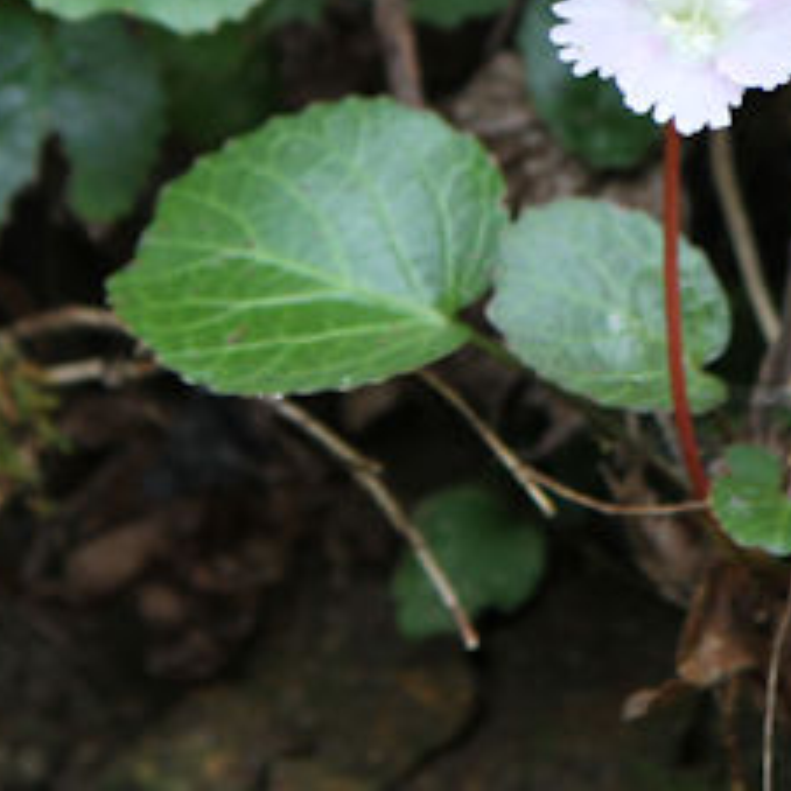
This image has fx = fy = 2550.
Operator: I want to know how far the green leaf at pixel 316,250 is from the camera. Answer in a sentence.
Robot: From the viewpoint of this photo, the green leaf at pixel 316,250 is 0.275 m away.
Operator: Measure the straight-line distance from the thin twig at pixel 383,505 to the dry stick at pixel 533,474. Answer in a sentence.
Robot: Going straight from the thin twig at pixel 383,505 to the dry stick at pixel 533,474 covers 0.029 m.
Operator: the flower center vs point 103,411, which is further away
Answer in a sentence.
Robot: When the flower center and point 103,411 are compared by camera distance, the farther is point 103,411.
